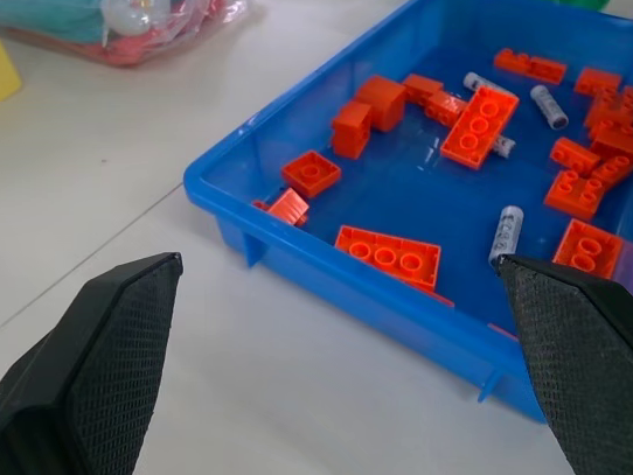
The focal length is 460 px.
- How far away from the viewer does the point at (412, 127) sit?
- 353 mm, roughly.
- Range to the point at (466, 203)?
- 300 mm, roughly.
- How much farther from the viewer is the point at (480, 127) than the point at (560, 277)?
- 245 mm behind.
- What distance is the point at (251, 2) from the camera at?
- 514 mm, roughly.
